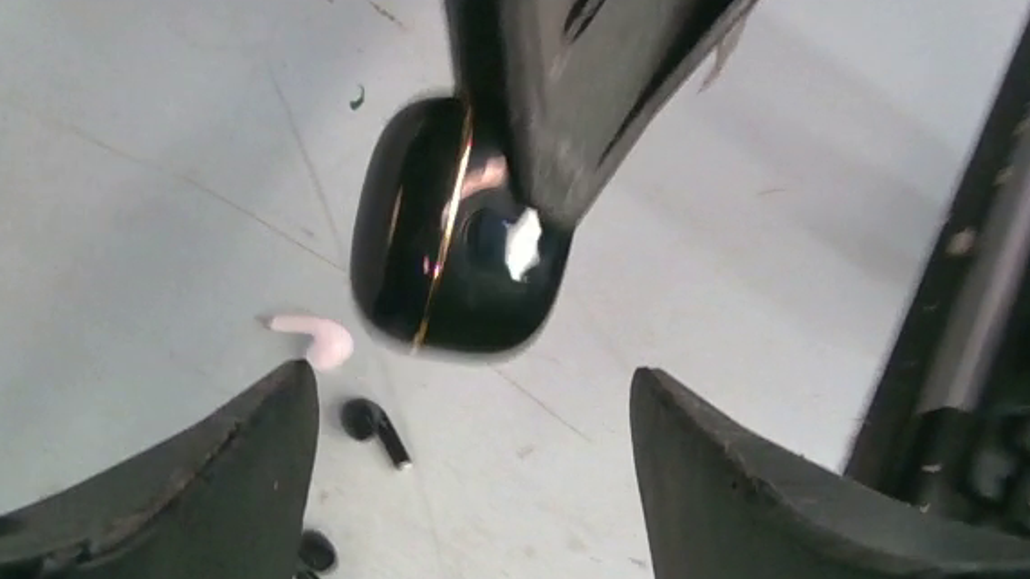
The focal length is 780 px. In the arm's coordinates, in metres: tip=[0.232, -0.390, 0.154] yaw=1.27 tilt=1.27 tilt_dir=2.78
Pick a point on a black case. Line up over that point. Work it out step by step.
Black case: pixel (448, 246)
Spot straight below the gripper: (388, 486)
Error right in the picture ≈ -0.006 m (measured parallel to the ground, though from here the point appears right of the landing spot)
Error up in the picture ≈ 0.022 m
Picture right, in the arm's axes = (cos(yaw), sin(yaw)) = (cos(1.27), sin(1.27)) = (0.296, 0.955)
Picture up, in the arm's axes = (-sin(yaw), cos(yaw)) = (-0.955, 0.296)
Move = error right * picture right + error up * picture up = -0.006 * (0.296, 0.955) + 0.022 * (-0.955, 0.296) = (-0.023, 0.001) m
New position = tip + move = (0.232, -0.390) + (-0.023, 0.001) = (0.209, -0.389) m
Distance to move = sqrt((-0.023)^2 + 0.001^2) = 0.023 m
Lined up to begin with (within 0.02 m)? 0.023 >= 0.02, so no
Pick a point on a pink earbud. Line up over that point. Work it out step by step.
Pink earbud: pixel (321, 334)
Spot straight below the gripper: (388, 486)
Error right in the picture ≈ -0.027 m
Error up in the picture ≈ 0.051 m
Picture right, in the arm's axes = (cos(yaw), sin(yaw)) = (cos(1.27), sin(1.27)) = (0.296, 0.955)
Picture up, in the arm's axes = (-sin(yaw), cos(yaw)) = (-0.955, 0.296)
Move = error right * picture right + error up * picture up = -0.027 * (0.296, 0.955) + 0.051 * (-0.955, 0.296) = (-0.057, -0.011) m
New position = tip + move = (0.232, -0.390) + (-0.057, -0.011) = (0.175, -0.401) m
Distance to move = sqrt((-0.057)^2 + (-0.011)^2) = 0.058 m
Lined up to begin with (within 0.02 m)? 0.058 >= 0.02, so no
